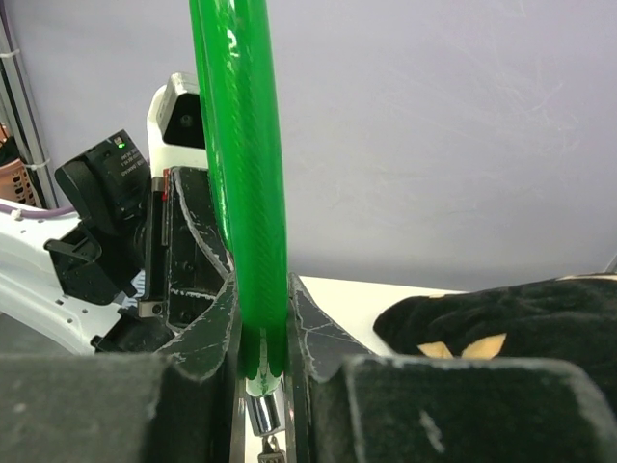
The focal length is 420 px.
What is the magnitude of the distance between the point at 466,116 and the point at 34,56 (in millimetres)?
637

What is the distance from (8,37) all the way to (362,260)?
2.164ft

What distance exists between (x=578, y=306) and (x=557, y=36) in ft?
1.126

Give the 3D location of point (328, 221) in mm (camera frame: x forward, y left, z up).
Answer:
(742, -33, 18)

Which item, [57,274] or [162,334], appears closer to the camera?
[57,274]

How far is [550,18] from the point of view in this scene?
1.814 ft

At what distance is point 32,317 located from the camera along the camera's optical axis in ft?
1.377

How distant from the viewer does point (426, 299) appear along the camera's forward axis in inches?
25.25

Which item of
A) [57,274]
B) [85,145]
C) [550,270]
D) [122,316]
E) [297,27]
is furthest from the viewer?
[550,270]

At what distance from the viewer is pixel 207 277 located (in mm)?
245

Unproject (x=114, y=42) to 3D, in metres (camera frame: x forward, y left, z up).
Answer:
(0.561, 0.273, 0.265)

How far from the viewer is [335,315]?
69.4 cm

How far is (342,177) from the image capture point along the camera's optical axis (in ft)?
2.264

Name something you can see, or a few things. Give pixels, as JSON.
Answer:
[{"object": "metal pin", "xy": [263, 413]}]

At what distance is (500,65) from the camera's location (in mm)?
586

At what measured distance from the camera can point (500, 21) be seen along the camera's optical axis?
0.554m

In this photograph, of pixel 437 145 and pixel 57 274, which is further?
pixel 437 145

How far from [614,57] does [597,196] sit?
0.220 metres
